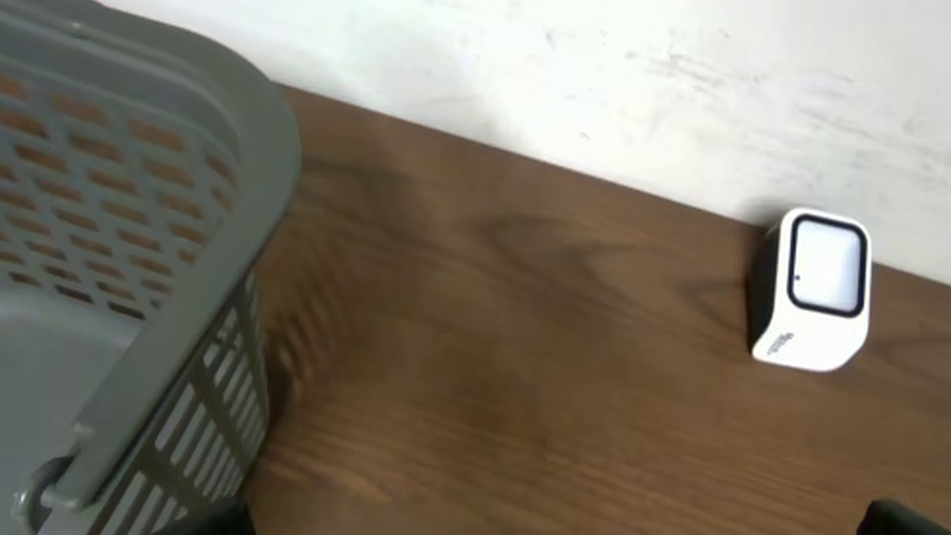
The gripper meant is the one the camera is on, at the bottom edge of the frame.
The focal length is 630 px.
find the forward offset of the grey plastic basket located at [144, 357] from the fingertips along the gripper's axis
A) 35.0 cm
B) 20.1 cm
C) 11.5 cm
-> C
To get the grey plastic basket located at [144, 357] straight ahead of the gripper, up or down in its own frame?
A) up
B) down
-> B
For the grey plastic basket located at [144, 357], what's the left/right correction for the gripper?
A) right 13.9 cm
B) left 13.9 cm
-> B
